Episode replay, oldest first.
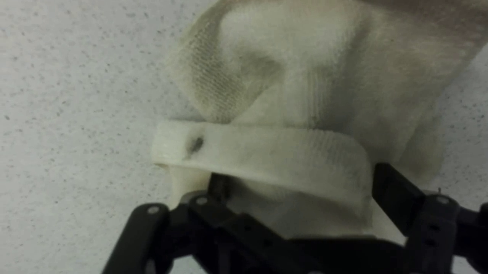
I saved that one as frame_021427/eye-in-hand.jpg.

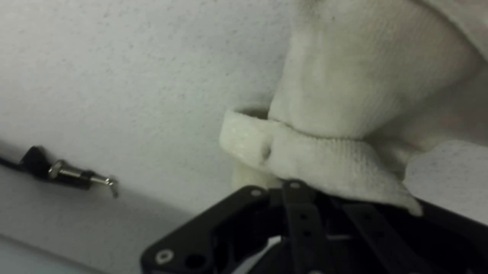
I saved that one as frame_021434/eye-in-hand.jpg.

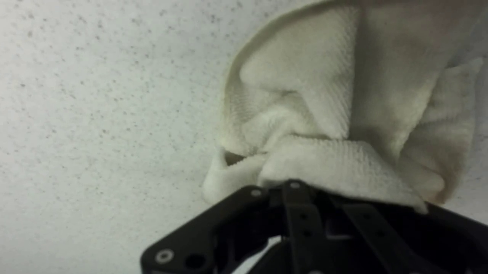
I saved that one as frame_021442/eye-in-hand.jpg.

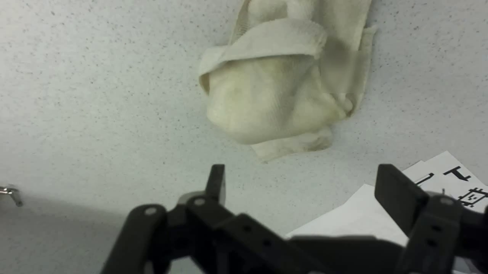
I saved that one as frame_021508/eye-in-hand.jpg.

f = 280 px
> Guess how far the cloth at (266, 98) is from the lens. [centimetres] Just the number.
22.0
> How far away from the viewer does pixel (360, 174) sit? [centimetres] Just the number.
37.6
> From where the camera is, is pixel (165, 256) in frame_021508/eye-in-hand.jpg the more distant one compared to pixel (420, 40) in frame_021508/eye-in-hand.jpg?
no
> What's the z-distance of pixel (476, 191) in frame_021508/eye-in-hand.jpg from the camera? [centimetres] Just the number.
39.0
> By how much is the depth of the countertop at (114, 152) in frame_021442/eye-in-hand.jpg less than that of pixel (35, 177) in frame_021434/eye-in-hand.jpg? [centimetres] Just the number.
20.5
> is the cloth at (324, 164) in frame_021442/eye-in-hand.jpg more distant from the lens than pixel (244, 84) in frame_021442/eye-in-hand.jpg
no
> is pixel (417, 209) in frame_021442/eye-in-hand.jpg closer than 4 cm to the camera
no
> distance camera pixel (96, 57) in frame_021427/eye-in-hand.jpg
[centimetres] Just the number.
15.3
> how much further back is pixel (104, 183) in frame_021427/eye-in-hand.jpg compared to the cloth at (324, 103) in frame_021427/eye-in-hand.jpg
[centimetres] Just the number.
5.7
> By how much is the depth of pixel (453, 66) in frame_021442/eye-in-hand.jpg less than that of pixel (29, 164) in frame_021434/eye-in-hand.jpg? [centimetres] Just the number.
24.3
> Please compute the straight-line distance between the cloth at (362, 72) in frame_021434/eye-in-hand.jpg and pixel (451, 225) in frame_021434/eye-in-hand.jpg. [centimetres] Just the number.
7.7
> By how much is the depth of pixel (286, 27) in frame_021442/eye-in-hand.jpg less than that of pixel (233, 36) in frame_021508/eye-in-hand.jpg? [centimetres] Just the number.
10.2
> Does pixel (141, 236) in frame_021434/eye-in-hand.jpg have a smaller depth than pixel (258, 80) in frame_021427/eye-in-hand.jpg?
no
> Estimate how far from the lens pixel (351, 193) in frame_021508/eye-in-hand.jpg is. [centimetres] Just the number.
40.6
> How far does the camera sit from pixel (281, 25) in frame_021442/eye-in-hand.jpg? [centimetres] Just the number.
13.7
